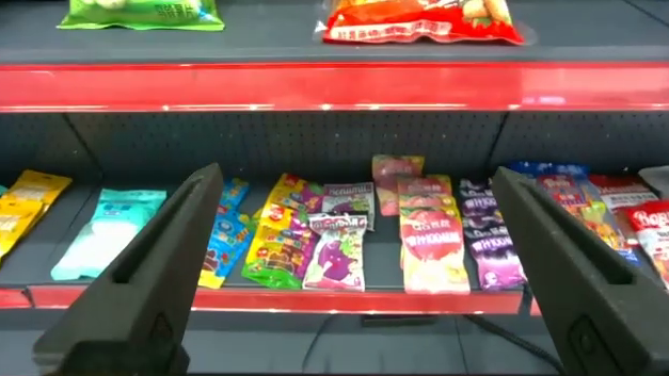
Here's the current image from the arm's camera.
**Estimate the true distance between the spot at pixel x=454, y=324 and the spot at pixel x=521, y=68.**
approx. 81.9 cm

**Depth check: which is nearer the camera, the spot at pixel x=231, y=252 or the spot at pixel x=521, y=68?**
the spot at pixel x=521, y=68

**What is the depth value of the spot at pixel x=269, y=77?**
approx. 30.5 cm

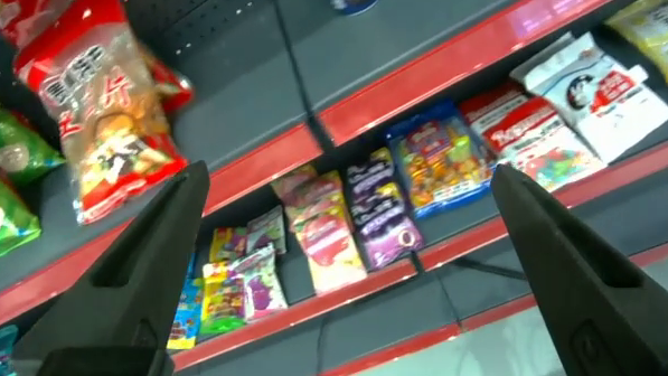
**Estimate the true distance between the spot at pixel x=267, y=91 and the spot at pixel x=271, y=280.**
approx. 46.0 cm

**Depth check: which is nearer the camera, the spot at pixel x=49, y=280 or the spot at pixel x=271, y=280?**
the spot at pixel x=49, y=280

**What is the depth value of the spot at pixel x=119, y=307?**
approx. 7.3 cm

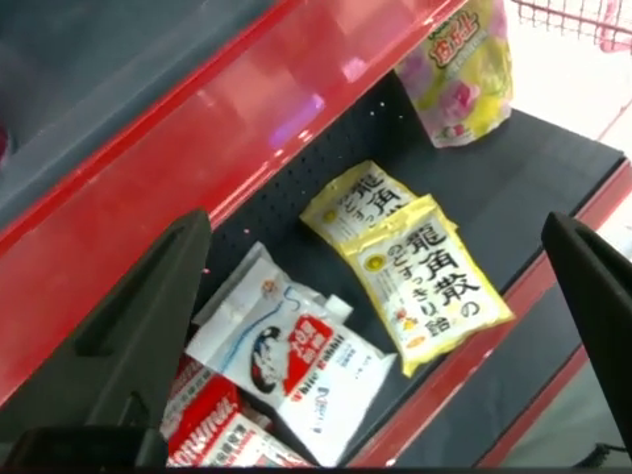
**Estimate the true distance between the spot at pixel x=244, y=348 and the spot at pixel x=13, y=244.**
approx. 40.1 cm

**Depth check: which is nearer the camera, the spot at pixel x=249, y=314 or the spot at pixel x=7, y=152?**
the spot at pixel x=7, y=152

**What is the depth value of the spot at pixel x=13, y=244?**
approx. 13.0 cm

